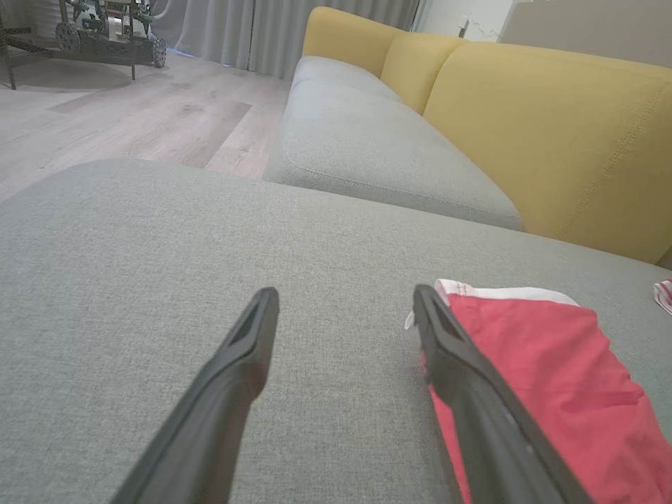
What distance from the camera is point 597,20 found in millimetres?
1098

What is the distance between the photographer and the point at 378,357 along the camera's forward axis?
24.0cm

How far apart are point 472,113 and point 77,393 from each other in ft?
4.152

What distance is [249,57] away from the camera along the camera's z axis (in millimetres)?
3484

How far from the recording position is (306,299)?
272 mm

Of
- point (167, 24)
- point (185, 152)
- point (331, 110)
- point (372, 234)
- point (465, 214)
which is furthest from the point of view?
point (167, 24)

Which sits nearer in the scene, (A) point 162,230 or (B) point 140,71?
(A) point 162,230

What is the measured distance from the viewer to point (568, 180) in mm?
700

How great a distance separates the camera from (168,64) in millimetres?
2798

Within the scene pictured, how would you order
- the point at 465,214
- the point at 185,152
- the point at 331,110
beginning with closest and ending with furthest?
the point at 465,214 → the point at 331,110 → the point at 185,152

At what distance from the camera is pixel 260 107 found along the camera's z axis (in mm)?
2354

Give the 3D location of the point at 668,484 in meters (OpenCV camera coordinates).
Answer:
(0.176, 0.123, 0.160)

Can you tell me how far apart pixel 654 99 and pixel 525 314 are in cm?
65.1

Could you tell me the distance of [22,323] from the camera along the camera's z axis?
0.206 metres

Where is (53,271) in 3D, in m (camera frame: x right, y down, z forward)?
(-0.205, 0.014, 0.246)

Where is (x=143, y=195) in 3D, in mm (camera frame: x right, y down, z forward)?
(-201, -59, 361)

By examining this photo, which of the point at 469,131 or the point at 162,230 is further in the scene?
the point at 469,131

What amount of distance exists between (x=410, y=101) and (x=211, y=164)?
3.527ft

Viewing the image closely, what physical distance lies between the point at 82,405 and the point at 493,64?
1310 mm

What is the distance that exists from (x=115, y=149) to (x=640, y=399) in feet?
5.124

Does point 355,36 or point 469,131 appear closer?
point 469,131

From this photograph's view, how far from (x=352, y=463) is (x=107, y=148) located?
1.484 m

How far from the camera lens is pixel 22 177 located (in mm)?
1000
